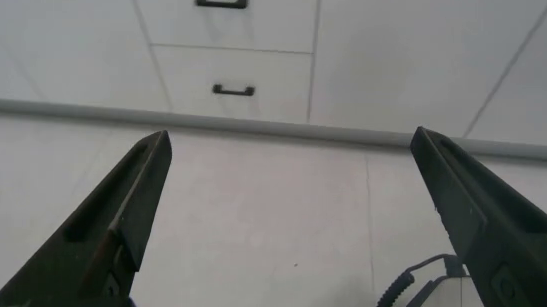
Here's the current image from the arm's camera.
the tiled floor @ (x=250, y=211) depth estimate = 83.5 centimeters.
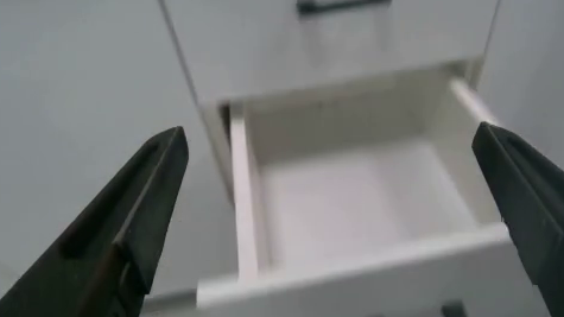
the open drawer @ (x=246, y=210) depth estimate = 42.5 centimeters.
